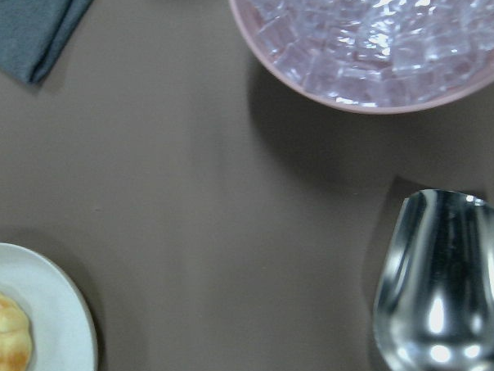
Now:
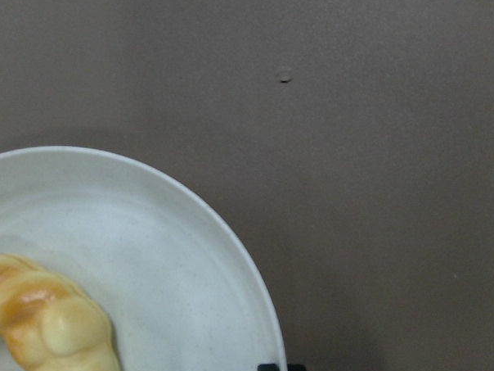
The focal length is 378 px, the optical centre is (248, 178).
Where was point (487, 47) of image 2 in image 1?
[171, 204]
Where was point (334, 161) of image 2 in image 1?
[112, 248]
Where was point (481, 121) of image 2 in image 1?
[168, 235]
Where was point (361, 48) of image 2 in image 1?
[124, 200]
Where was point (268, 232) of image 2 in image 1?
[84, 278]
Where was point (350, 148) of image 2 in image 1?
[118, 243]
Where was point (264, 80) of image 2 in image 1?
[86, 211]
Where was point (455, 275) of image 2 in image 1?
[156, 301]
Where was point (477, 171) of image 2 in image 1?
[166, 256]
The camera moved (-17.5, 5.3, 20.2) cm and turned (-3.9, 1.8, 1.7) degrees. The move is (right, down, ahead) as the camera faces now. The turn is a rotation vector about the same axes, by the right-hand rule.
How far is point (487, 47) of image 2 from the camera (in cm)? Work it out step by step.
Match in image 1: (171, 204)
Lens distortion: small
With the camera's turn undone = (171, 204) rotated by (3.9, -1.8, -1.7) degrees = (159, 181)
Shift in x = 159 - 487 = -328 px
Pixels from centre = 159 - 248 = -89 px
Depth = (focal length · move right - pixels from centre · move ahead) / shift = (378 · (-17.5) - (-89) · 20.2) / (-328) = (-6615 - (-1797.8)) / (-328) = -4817.2 / (-328) = 14.7 cm
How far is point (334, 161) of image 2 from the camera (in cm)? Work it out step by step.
Match in image 1: (112, 248)
Lens distortion: small
With the camera's turn undone = (112, 248) rotated by (3.9, -1.8, -1.7) degrees = (102, 227)
Shift in x = 102 - 334 = -232 px
Pixels from centre = 102 - 248 = -146 px
Depth = (focal length · move right - pixels from centre · move ahead) / shift = (378 · (-17.5) - (-146) · 20.2) / (-232) = (-6615 - (-2949.2)) / (-232) = -3665.8 / (-232) = 15.8 cm
